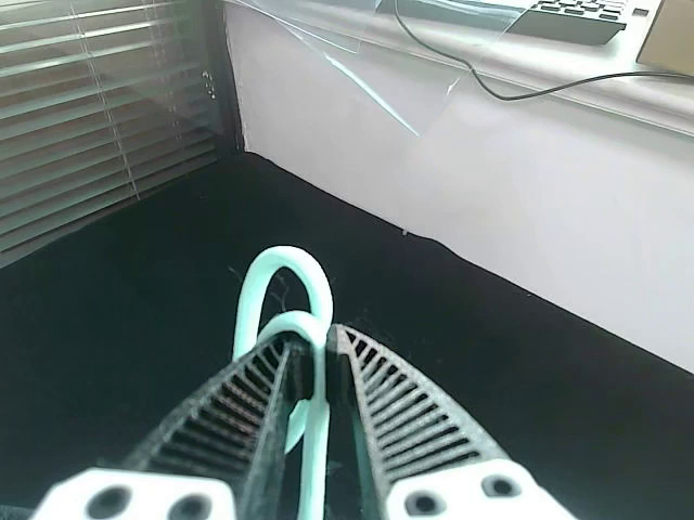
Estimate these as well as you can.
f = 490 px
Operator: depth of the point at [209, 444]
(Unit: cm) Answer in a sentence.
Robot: The point at [209, 444] lies at roughly 8.9 centimeters from the camera.
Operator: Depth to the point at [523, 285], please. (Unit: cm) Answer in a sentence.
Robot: Judging by eye, the point at [523, 285] is 58.6 centimeters from the camera.
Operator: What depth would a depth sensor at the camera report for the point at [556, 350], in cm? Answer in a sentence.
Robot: The distance from the camera to the point at [556, 350] is 52.6 centimeters.
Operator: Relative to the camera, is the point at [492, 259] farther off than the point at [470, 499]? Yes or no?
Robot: yes
